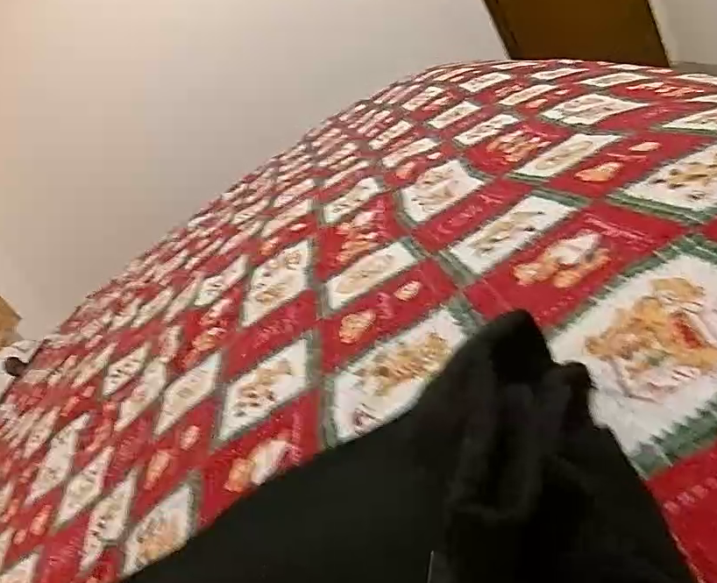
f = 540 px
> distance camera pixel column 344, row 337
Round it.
In camera coordinates, pixel column 344, row 337 has a depth of 35 cm.
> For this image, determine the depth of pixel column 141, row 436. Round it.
Along the camera's viewing axis, pixel column 141, row 436 is 48 cm out.
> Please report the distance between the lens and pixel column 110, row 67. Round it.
From where the picture was taken, pixel column 110, row 67 is about 214 cm away.
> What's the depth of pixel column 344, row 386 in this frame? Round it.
The camera's distance to pixel column 344, row 386 comes out to 29 cm.
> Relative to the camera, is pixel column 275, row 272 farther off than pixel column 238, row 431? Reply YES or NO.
YES
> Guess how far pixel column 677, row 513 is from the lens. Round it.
The camera's distance to pixel column 677, row 513 comes out to 10 cm.
